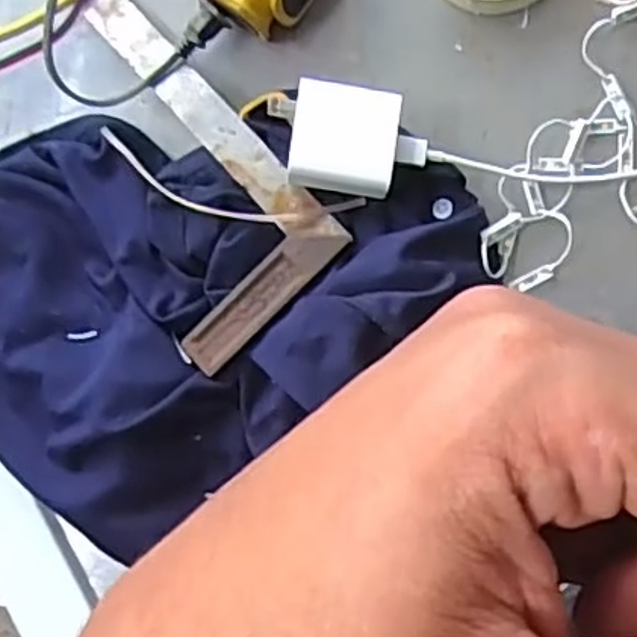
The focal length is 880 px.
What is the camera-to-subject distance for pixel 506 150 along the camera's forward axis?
0.518 m

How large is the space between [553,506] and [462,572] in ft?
0.053

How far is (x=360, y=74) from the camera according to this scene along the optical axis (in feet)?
1.741

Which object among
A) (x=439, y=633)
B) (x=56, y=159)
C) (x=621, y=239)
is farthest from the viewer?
(x=56, y=159)

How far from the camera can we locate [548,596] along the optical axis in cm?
12.7

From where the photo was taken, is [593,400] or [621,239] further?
[621,239]

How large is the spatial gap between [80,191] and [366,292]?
0.189 meters

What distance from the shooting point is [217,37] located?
0.546m

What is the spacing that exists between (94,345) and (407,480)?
43.1 centimetres

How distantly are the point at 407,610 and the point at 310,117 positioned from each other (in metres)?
0.388

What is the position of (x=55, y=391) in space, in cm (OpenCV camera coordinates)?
(-14.9, 4.1, 51.6)

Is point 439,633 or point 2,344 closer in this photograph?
point 439,633

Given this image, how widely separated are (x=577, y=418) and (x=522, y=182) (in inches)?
16.04

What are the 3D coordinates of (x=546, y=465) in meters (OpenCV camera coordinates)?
(0.031, 0.020, 0.118)

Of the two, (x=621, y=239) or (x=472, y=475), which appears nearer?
(x=472, y=475)

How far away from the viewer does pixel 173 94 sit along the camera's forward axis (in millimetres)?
532

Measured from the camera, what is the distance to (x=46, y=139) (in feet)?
1.836

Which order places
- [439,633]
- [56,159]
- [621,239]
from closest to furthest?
[439,633] → [621,239] → [56,159]

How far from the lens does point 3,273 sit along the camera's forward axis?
0.540 meters

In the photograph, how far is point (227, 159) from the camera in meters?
0.514

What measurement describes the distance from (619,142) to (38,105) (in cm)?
36.2

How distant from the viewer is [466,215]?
49.0 centimetres

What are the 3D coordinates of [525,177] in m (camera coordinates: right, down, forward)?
(0.120, -0.082, 0.502)
